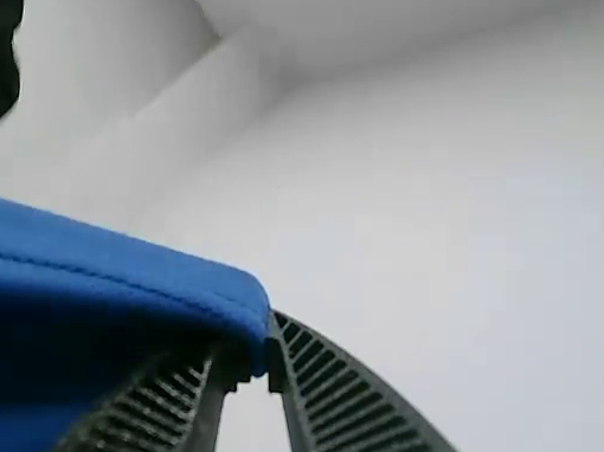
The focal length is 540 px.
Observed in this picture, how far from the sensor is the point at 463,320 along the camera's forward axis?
0.437 m

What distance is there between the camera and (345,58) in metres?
1.005

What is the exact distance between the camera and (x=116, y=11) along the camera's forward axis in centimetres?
101.9

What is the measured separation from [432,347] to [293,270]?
0.226 meters

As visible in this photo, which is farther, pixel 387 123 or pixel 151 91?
pixel 151 91

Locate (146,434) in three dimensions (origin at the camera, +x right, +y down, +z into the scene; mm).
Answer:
(-25, 34, 88)

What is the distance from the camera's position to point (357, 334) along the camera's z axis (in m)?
0.488

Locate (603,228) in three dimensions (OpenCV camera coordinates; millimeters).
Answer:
(236, 2, 428)

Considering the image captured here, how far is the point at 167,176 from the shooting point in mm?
1076

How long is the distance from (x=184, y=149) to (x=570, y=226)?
2.627 ft

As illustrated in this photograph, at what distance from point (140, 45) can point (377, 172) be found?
2.057ft

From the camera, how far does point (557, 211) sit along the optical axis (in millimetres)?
468

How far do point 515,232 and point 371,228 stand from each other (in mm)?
164

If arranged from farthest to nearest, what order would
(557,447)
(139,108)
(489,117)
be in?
(139,108), (489,117), (557,447)

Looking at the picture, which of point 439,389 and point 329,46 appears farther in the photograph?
point 329,46

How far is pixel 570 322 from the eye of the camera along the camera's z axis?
15.14 inches

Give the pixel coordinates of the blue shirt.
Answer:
(62, 292)

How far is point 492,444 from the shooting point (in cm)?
35.2
